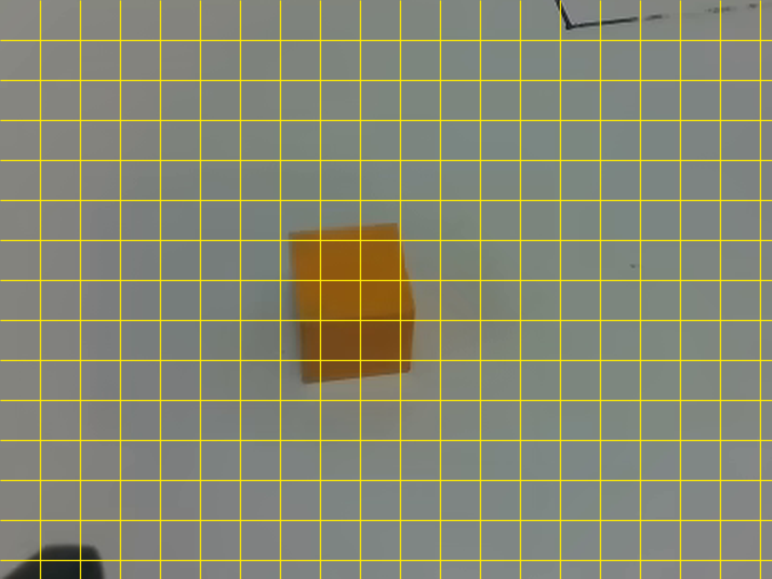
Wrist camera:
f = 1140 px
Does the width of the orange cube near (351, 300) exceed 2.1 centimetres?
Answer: Yep
